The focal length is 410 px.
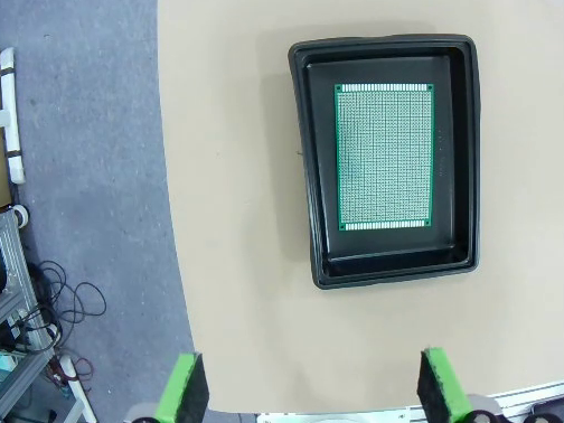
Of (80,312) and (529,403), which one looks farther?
(80,312)

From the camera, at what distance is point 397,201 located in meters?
0.323

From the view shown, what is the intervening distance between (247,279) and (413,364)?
189mm

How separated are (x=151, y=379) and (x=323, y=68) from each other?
4.999 ft

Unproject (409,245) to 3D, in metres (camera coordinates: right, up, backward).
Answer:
(0.109, -0.029, -0.333)

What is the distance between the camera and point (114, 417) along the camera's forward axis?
1.576 m

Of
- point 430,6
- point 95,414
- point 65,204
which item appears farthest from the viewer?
point 95,414

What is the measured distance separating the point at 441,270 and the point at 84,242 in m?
1.299

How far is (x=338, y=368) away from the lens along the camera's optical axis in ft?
1.238

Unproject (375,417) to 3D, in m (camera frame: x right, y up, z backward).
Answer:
(0.141, -0.319, -0.555)

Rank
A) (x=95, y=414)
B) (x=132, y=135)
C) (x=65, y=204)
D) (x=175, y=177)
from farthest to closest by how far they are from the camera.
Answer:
(x=95, y=414) → (x=65, y=204) → (x=132, y=135) → (x=175, y=177)

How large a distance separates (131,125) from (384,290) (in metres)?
1.048

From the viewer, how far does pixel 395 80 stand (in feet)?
0.968

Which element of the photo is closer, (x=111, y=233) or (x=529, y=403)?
(x=529, y=403)

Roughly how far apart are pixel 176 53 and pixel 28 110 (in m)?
1.194

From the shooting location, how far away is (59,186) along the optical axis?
1248 millimetres

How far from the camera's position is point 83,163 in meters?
1.219

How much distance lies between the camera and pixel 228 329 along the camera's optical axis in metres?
0.370

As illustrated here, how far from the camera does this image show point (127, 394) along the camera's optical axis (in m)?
1.520

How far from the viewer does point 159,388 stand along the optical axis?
1487mm

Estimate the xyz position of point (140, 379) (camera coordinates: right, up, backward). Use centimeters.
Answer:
(-59.0, -67.6, -148.3)

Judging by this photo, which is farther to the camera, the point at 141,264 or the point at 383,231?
the point at 141,264

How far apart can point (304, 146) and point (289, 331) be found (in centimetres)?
18.0
